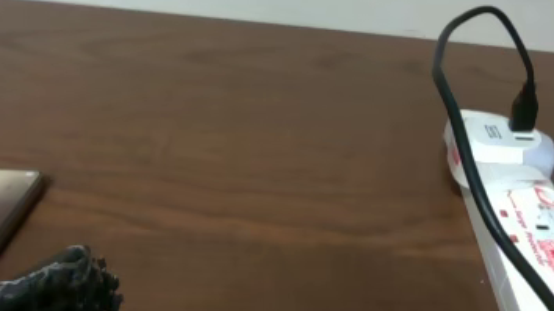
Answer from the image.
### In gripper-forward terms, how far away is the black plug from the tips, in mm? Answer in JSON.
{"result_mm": 242}

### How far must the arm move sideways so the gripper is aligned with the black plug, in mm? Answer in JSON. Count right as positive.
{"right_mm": 120}

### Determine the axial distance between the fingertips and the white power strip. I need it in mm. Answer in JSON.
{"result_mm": 214}

